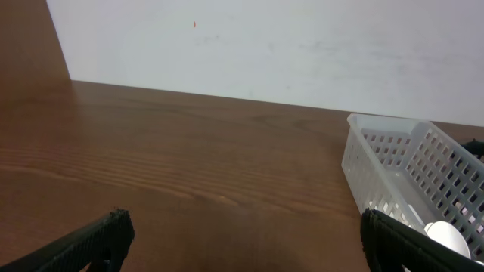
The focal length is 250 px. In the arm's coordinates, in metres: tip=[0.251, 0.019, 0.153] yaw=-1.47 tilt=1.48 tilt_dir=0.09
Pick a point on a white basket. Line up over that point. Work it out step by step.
White basket: at (414, 174)
Spot straight below the gripper: below the picture
Gap right in the picture ~ 0.280 m
Gap up in the picture ~ 0.232 m
Picture right, in the arm's axes = (cos(yaw), sin(yaw)) = (cos(-1.47), sin(-1.47)) = (0.101, -0.995)
Picture up, in the arm's axes = (-sin(yaw), cos(yaw)) = (0.995, 0.101)
Move = gap right * picture right + gap up * picture up = 0.280 * (0.101, -0.995) + 0.232 * (0.995, 0.101) = (0.259, -0.255) m
Target = tip + move = (0.251, 0.019) + (0.259, -0.255) = (0.510, -0.236) m
Distance to move = sqrt(0.259**2 + (-0.255)**2) = 0.363 m
Lined up to begin with (within 0.02 m)? 0.363 >= 0.02, so no
